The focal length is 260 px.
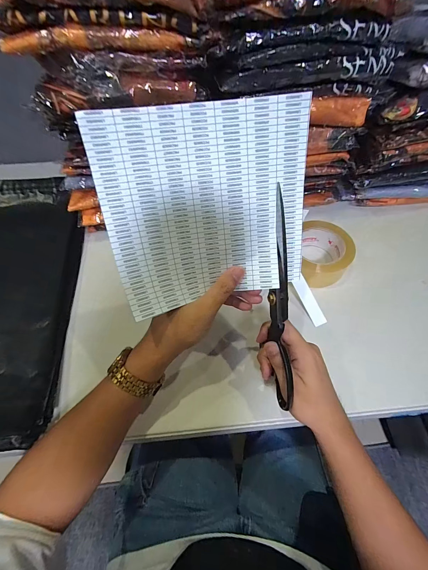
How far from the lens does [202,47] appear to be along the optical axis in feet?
1.048

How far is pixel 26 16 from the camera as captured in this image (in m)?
0.286

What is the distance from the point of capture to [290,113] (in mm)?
228

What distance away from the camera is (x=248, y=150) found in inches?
9.39

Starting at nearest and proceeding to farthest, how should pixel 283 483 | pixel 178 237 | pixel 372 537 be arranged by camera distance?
1. pixel 178 237
2. pixel 372 537
3. pixel 283 483

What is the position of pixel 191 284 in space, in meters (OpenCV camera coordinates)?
(-0.023, -0.001, 0.277)

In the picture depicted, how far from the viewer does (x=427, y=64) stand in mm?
358

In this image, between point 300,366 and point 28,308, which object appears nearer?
point 300,366

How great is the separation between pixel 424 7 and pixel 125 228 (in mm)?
567

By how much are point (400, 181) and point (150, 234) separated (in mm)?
500

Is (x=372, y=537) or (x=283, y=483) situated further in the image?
(x=283, y=483)

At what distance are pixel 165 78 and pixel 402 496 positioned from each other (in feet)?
4.352

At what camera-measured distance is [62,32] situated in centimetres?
28.5

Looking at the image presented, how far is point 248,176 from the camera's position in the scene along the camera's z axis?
248 mm

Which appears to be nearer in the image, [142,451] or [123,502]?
[123,502]

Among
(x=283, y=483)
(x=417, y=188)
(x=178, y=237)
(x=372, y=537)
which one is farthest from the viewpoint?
(x=417, y=188)

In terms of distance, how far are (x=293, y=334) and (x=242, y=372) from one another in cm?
10.8

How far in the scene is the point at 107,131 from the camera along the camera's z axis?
0.210 metres

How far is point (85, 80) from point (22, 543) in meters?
0.495

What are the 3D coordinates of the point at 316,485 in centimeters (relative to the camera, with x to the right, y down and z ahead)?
(17.1, 33.7, 44.0)

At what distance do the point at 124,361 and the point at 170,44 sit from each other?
37.5 centimetres

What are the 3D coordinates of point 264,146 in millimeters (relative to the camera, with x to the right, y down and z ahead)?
(46, -126, 239)

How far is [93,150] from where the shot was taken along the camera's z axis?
21.2 centimetres
